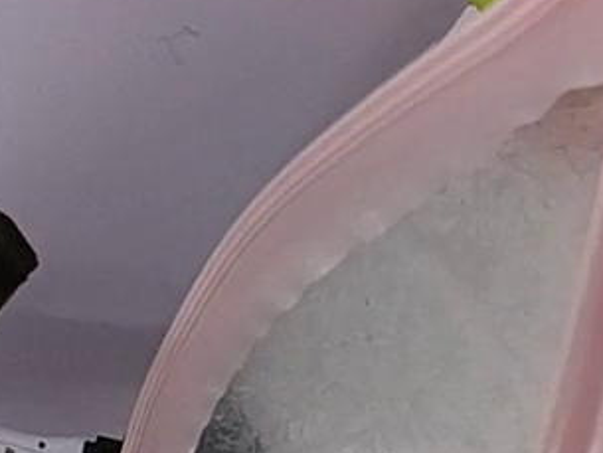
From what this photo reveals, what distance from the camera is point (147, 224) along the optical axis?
2.236 feet

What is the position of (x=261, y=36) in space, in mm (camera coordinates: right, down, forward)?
(-42, -187, 652)

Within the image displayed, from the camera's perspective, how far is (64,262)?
661 mm

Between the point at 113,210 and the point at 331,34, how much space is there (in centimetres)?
28.2

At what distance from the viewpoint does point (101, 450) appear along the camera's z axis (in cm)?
49.0

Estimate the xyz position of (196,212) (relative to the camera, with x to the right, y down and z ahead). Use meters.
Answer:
(-0.109, -0.014, 0.695)

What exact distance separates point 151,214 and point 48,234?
0.352 feet

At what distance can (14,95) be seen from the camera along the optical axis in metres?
0.583

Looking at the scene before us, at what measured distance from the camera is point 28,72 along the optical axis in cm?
58.0

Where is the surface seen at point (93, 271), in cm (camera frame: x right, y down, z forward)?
(-21.6, 4.5, 67.8)

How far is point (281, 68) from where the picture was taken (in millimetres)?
672

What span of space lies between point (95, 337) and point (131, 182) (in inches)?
6.93

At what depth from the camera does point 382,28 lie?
2.277 feet

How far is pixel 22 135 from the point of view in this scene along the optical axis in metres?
0.601

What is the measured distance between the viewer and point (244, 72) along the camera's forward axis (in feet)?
2.162
